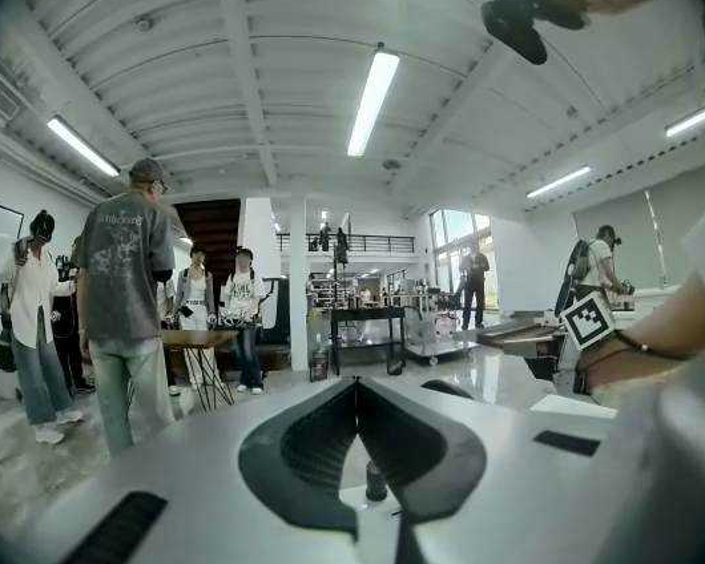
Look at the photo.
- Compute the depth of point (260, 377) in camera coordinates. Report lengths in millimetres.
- Close to 2060 millimetres.
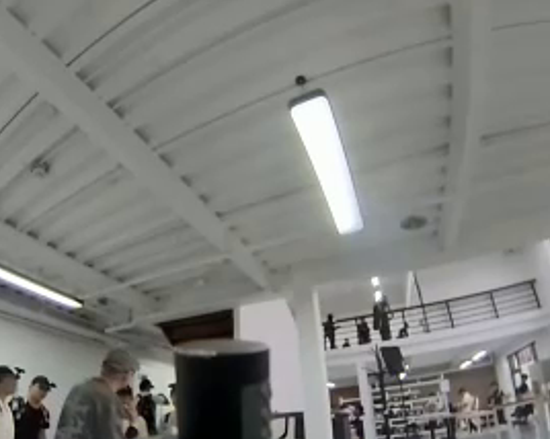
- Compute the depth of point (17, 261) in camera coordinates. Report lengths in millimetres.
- Close to 2794 millimetres.
